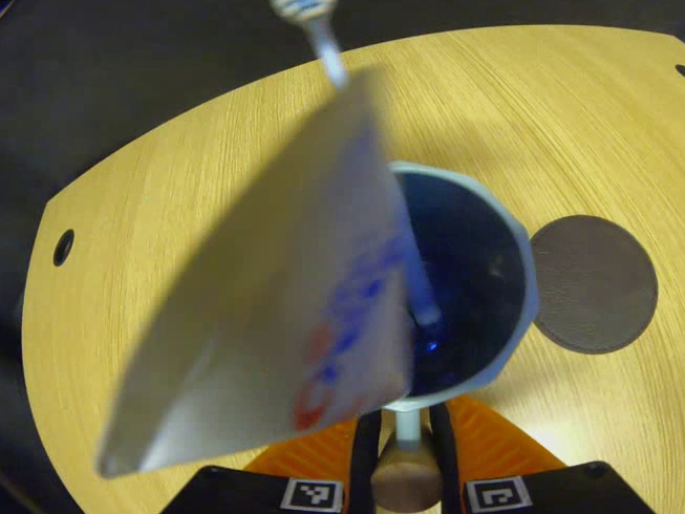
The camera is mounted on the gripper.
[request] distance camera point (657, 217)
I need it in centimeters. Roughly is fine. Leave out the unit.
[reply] 15
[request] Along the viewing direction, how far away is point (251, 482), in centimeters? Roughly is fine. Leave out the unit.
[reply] 7
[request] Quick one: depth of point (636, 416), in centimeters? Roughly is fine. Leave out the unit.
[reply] 12
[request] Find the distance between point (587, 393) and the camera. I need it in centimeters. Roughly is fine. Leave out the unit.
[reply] 14
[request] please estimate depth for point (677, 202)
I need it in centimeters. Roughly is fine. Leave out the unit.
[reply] 14
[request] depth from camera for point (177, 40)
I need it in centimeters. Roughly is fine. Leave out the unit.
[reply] 26
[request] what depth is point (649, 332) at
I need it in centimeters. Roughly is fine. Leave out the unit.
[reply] 13
